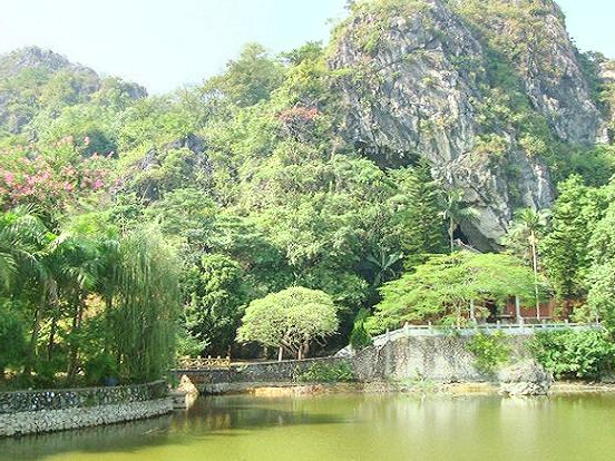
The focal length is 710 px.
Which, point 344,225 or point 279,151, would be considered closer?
point 344,225

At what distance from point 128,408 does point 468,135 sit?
29812 millimetres

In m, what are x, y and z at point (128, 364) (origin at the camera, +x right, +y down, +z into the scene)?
(-4.96, 3.73, 19.74)

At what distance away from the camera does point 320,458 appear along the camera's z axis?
40.0ft

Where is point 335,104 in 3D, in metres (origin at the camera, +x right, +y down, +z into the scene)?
(1.76, -7.86, 44.45)

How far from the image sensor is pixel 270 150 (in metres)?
44.4

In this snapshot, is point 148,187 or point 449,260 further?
point 148,187

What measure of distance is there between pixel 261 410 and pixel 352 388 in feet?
25.7

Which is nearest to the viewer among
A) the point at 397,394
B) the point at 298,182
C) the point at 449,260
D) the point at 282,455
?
the point at 282,455

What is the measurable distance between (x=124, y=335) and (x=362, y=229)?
19051 millimetres

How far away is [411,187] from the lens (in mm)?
37735

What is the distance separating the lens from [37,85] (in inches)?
3123

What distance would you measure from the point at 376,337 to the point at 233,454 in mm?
18976

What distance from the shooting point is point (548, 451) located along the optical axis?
12.6 meters

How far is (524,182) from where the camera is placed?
43001mm

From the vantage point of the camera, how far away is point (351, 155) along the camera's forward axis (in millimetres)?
42463

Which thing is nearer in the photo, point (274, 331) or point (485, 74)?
point (274, 331)

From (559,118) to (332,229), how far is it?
23.4m

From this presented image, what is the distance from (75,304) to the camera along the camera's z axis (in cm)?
1957

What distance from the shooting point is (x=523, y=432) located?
594 inches

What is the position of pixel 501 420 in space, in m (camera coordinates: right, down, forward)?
(4.76, 4.65, 17.58)

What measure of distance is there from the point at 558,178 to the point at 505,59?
1082cm

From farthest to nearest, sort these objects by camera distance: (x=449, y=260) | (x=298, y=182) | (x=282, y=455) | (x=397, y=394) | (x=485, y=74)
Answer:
(x=485, y=74), (x=298, y=182), (x=449, y=260), (x=397, y=394), (x=282, y=455)
